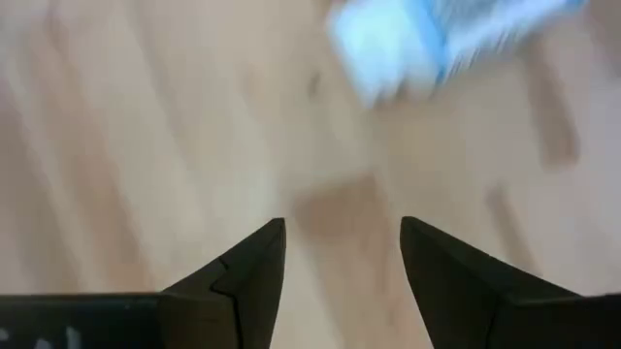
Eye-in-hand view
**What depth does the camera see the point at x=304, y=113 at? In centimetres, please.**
15.4 centimetres.

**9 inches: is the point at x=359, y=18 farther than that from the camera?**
No

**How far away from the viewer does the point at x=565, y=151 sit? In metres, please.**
0.135 metres, roughly.

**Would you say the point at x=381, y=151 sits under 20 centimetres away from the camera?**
Yes

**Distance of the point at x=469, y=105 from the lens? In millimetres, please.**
Approximately 140 millimetres.

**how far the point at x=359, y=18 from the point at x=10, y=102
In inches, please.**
roughly 8.2 inches

